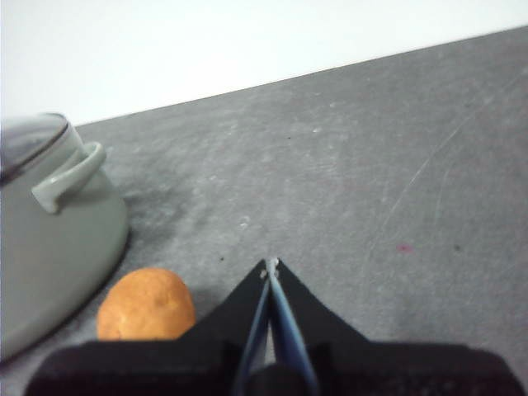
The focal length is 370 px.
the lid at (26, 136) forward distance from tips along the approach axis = 29.0cm.
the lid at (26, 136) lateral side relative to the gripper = Left.
